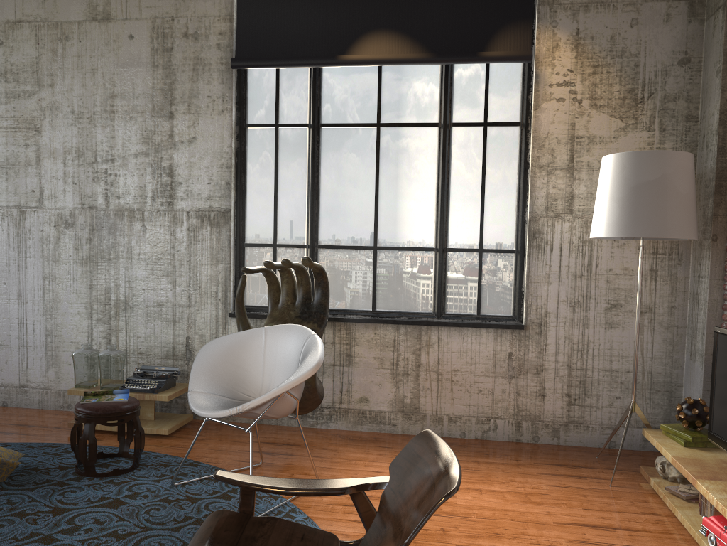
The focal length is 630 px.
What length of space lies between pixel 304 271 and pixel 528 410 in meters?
2.16

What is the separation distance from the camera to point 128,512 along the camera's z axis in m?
3.63

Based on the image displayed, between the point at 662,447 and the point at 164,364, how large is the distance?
4.05 metres

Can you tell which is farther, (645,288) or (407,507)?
(645,288)

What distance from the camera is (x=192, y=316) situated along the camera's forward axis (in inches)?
220

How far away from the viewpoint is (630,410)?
175 inches

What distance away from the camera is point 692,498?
381 centimetres

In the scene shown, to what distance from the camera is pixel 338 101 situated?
5365 mm

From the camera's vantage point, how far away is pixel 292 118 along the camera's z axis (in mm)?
5437

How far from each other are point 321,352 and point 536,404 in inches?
87.5

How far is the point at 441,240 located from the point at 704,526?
9.27 ft

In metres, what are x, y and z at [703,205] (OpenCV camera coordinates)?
(2.54, -0.65, 4.70)

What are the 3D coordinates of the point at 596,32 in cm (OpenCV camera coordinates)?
(181, -203, 491)

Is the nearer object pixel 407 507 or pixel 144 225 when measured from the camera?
pixel 407 507

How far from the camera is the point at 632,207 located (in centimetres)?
412

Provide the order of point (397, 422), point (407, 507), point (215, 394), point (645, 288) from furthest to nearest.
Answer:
point (397, 422), point (645, 288), point (215, 394), point (407, 507)

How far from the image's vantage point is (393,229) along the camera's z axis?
536 cm

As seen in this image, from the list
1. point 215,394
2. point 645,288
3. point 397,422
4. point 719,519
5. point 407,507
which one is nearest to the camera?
point 407,507

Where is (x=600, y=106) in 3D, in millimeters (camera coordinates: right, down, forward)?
(1859, -1461, 4940)

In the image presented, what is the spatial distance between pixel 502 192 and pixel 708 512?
9.13ft

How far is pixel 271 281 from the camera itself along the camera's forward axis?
198 inches

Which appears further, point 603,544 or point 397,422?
point 397,422

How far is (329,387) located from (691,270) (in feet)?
10.0
